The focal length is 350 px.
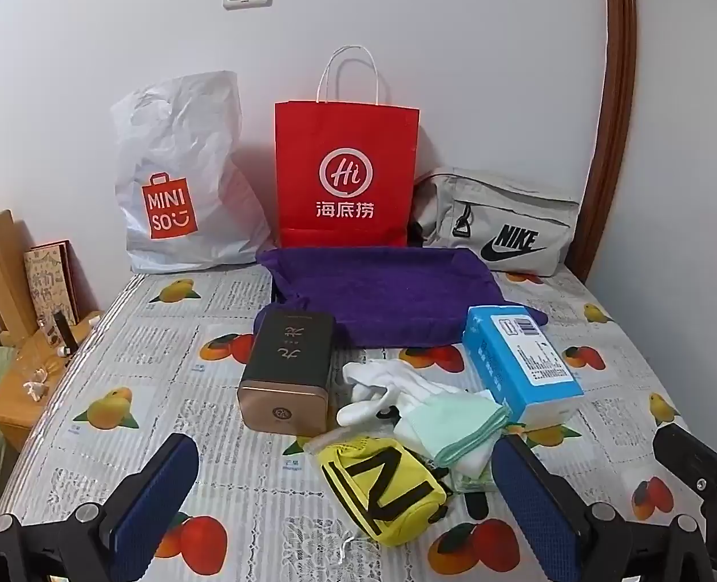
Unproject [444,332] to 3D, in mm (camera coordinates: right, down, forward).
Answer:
(110, 51, 437)

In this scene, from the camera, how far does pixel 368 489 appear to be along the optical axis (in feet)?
0.824

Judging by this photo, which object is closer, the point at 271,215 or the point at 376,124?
the point at 376,124

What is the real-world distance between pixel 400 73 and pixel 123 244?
695mm

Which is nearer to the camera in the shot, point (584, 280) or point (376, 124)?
point (376, 124)

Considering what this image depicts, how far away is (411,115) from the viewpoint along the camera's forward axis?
0.517 meters

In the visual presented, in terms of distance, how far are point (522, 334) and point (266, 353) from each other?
0.291 metres

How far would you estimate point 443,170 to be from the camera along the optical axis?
1.958ft

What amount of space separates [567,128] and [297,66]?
0.601 m

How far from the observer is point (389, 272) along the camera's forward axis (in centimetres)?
58.9

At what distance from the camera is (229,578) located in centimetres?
18.5

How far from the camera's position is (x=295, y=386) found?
0.289 metres

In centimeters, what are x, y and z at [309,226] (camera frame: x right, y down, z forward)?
(-8.5, -11.4, 60.5)

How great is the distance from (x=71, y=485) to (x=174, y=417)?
141 mm

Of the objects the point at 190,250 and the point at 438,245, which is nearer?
the point at 190,250

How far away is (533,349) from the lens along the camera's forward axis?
0.365 meters

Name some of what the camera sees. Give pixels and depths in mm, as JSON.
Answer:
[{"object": "table", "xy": [249, 517], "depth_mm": 236}]

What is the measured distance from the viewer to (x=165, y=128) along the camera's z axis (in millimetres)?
410
